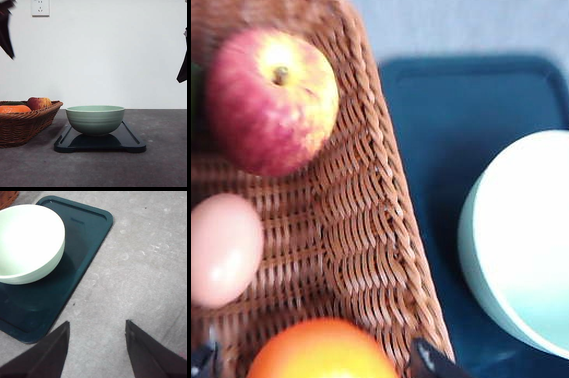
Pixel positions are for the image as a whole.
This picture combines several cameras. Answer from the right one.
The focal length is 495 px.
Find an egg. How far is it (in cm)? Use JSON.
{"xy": [220, 249], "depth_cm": 24.5}
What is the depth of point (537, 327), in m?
0.318
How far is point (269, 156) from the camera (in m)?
0.256
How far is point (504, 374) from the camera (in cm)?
32.4
